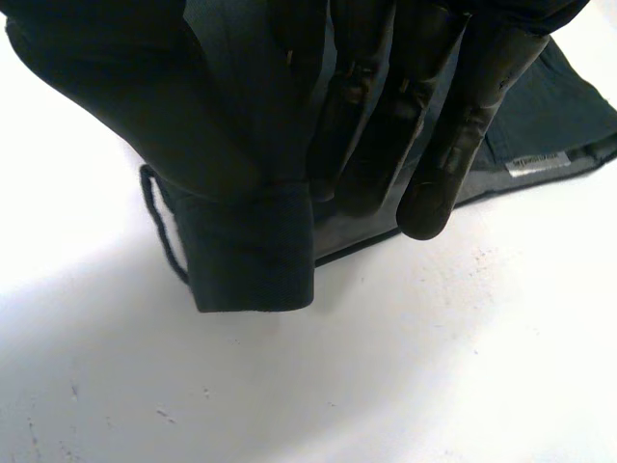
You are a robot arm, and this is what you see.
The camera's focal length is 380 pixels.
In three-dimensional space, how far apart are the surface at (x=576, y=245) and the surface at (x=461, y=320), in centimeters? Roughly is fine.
13 cm.
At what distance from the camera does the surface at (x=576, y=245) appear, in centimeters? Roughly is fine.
26 cm.
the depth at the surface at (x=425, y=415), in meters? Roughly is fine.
0.17 m.
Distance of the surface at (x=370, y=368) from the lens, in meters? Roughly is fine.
0.17 m.
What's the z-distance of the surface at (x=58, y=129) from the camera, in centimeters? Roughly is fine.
17 cm.
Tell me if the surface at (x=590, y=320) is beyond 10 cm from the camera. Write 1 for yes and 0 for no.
1
